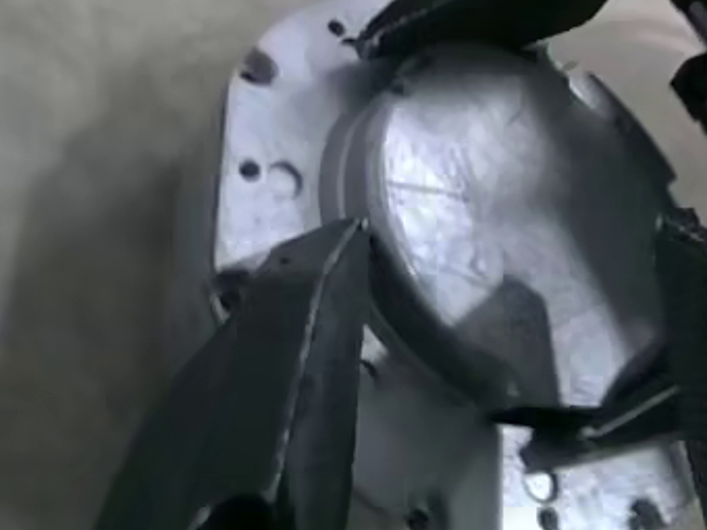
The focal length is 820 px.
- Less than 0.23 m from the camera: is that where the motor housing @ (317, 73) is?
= yes
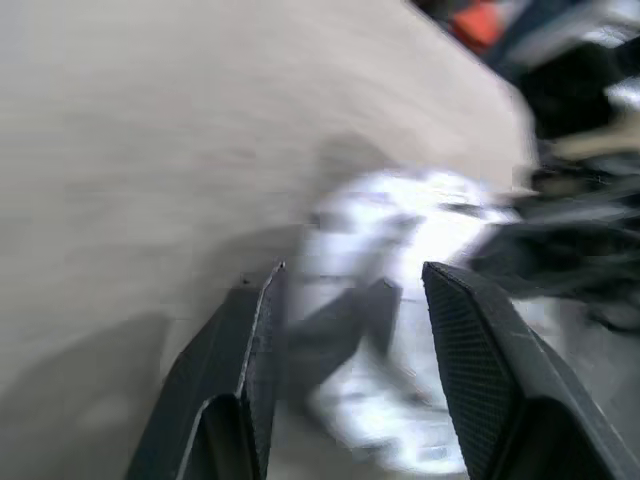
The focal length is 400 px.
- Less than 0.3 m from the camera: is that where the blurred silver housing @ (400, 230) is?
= yes
